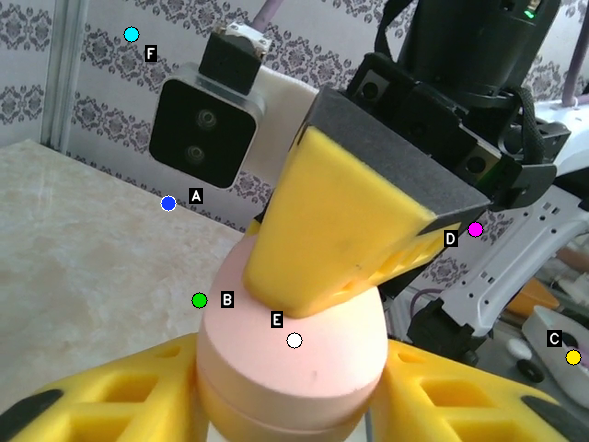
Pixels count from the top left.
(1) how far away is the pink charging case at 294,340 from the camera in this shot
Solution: It's about 2.9 in away.
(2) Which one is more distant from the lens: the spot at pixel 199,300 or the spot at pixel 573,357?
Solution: the spot at pixel 573,357
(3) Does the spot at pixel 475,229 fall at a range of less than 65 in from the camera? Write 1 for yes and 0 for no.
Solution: 1
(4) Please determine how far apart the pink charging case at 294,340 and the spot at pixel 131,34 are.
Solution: approx 30.4 in
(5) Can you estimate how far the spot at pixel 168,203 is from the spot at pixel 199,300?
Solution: I'd say 10.5 in.
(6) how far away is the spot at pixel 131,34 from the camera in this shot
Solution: The camera is 26.6 in from the spot at pixel 131,34.
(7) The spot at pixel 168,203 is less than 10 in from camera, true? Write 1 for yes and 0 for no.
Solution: 0
